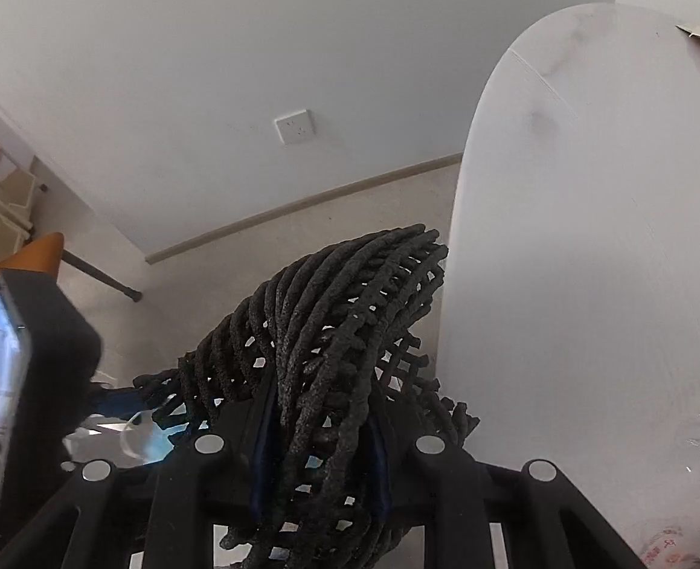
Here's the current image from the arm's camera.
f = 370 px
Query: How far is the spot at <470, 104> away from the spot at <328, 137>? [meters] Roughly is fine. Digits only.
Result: 0.42
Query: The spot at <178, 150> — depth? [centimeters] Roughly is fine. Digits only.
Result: 80
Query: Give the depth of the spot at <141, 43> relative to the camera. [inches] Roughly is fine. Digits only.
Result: 21
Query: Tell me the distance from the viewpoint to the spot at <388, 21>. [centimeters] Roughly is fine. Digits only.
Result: 65
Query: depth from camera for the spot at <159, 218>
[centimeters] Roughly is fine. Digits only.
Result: 99
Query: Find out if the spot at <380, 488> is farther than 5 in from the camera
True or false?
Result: false
